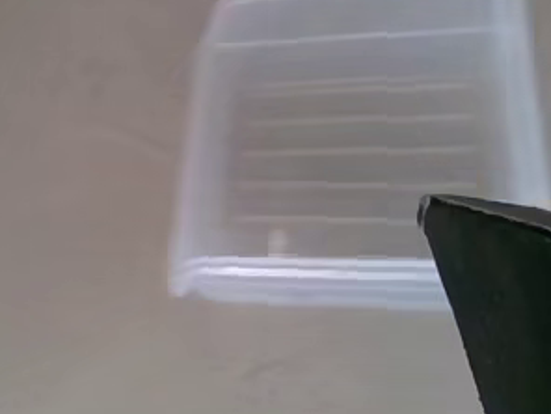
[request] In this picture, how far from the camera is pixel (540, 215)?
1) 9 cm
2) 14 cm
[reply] 1
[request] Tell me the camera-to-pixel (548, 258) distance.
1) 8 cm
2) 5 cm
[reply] 1
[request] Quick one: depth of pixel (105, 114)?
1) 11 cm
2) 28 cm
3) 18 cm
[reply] 2
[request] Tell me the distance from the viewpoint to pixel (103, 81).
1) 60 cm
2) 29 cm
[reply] 2
